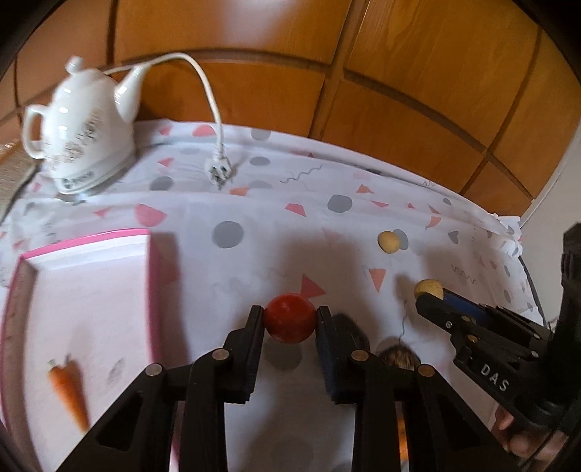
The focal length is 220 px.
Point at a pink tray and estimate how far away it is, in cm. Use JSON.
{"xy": [154, 291], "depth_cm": 14.9}
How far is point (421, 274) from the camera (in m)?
0.25
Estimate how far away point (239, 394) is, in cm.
6.6
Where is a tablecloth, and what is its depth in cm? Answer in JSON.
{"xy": [276, 225], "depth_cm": 22.8}
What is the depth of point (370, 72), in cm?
23.9
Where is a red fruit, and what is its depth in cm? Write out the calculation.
Pixel: (289, 318)
Edge pixels: (264, 318), (316, 318)
Size in the image = 316 - 264 = 52 px
True size ~ 2.7 cm
Depth = focal length * true size / size in the image = 220 * 2.7 / 52 = 11.4 cm
